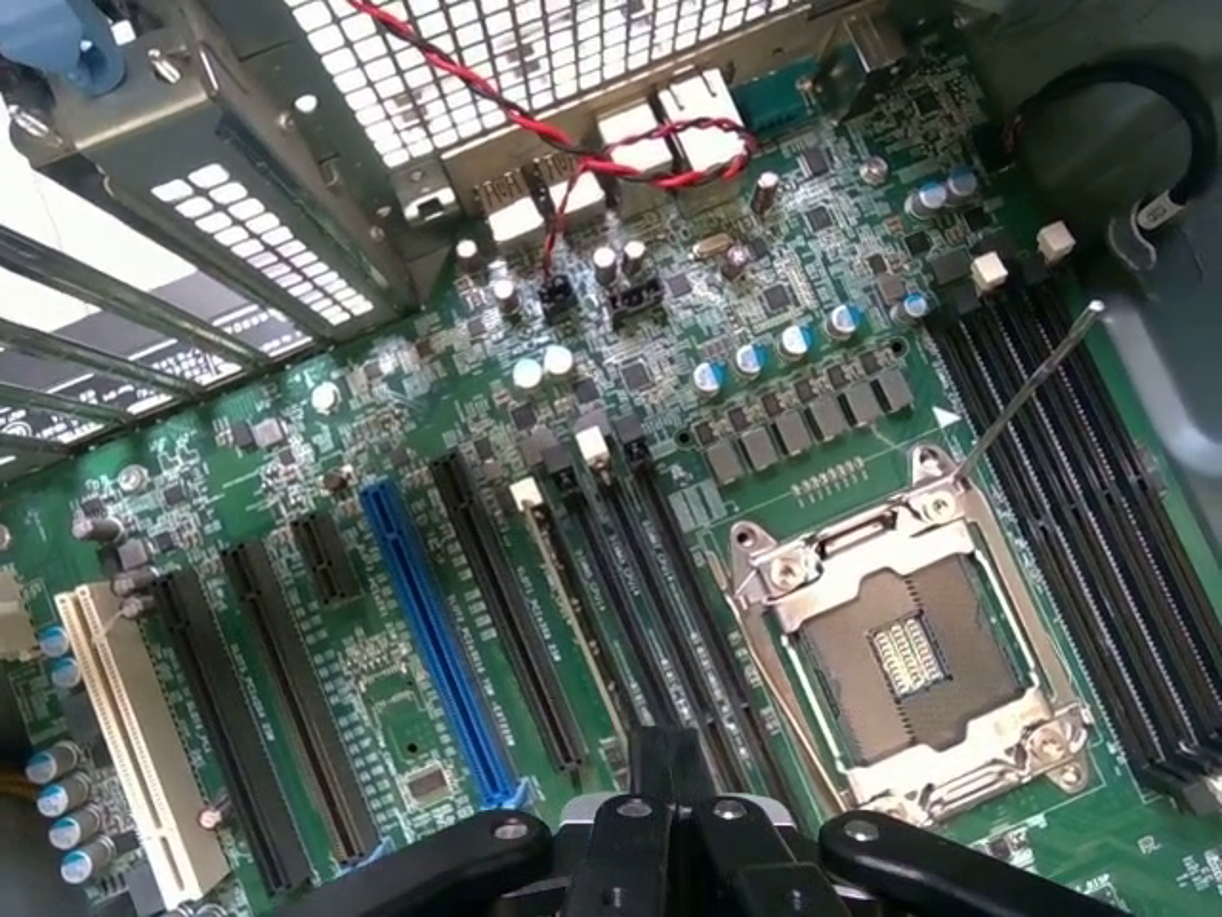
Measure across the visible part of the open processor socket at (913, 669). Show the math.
Real size ≈ 8.4 cm
Edge pixels: (842, 520), (977, 802)
Apparent size = sqrt((977 - 842)^2 + (802 - 520)^2) = 313 px
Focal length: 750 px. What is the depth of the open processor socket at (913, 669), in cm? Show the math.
Distance = focal length * real size / apparent size = 750 * 8.4 / 313 = 20.1 cm
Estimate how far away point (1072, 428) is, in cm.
20.8
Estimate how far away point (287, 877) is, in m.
0.19
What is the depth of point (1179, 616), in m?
0.21
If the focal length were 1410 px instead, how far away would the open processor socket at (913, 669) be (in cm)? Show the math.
Distance = focal length * real size / apparent size = 1410 * 8.4 / 313 = 37.8 cm
